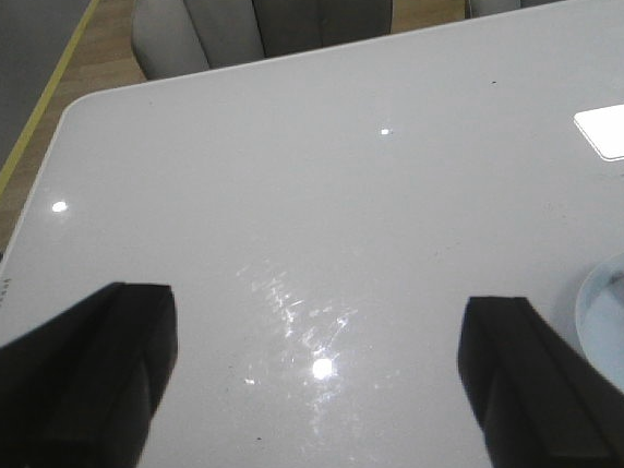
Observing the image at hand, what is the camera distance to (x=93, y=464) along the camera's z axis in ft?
0.247

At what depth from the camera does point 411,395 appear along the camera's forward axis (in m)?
0.435

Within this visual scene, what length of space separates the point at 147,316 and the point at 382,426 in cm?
35.7

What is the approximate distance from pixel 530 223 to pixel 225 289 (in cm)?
31.1

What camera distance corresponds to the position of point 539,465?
0.077 metres

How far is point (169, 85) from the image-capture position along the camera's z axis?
832 millimetres

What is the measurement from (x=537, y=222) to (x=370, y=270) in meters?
0.174

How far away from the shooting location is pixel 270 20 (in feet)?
3.495

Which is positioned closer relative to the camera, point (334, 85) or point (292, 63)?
point (334, 85)

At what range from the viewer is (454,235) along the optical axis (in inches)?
21.12

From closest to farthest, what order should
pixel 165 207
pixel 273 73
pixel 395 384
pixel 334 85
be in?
pixel 395 384 < pixel 165 207 < pixel 334 85 < pixel 273 73

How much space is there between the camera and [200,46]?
1.034 metres

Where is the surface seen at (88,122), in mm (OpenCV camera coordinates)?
(-330, -165, 796)

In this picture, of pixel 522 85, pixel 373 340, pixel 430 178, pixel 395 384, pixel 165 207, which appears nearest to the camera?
pixel 395 384

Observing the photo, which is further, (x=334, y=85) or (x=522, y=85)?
(x=334, y=85)

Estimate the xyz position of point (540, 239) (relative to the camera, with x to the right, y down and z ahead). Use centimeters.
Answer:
(22.1, 0.5, 51.5)

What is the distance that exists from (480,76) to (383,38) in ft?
0.601

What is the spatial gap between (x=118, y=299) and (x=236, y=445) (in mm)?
360

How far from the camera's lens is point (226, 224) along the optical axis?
603 millimetres

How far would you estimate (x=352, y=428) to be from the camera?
42.6 centimetres

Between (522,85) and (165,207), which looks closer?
(165,207)

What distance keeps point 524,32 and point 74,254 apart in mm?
676

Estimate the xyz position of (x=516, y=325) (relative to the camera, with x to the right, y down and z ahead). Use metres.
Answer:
(0.039, 0.017, 0.103)
